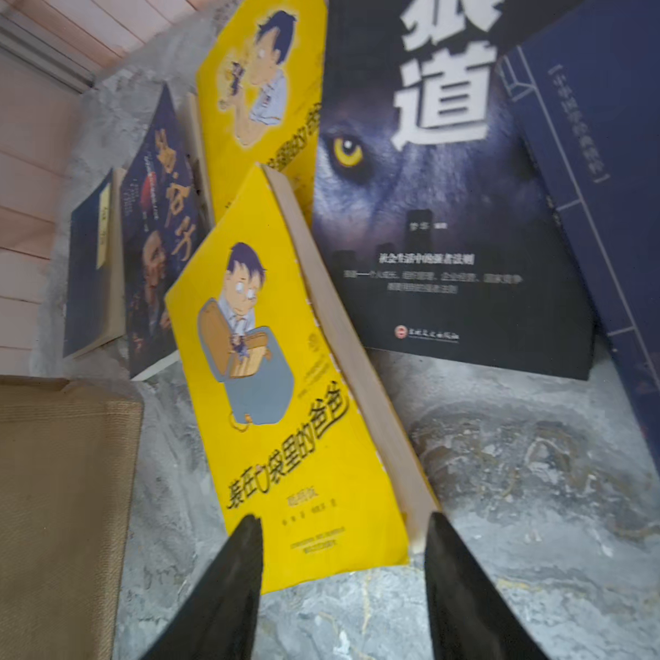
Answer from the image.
Prompt: Which side edge of the image is the dark book at x=163, y=227 close to, left or right?
[A] left
[B] right
Response: A

Prompt: Is the statement 'the yellow cartoon book at x=262, y=67 is to the right of the gripper, as the camera sees it' false or true?
[A] false
[B] true
Response: A

Prompt: Sorting the dark book at x=163, y=227 and the yellow cartoon book at x=262, y=67 by pixel row counted from the top, smallest first, which ends up first in the list: the yellow cartoon book at x=262, y=67 or the dark book at x=163, y=227?
[A] the dark book
[B] the yellow cartoon book
Response: B

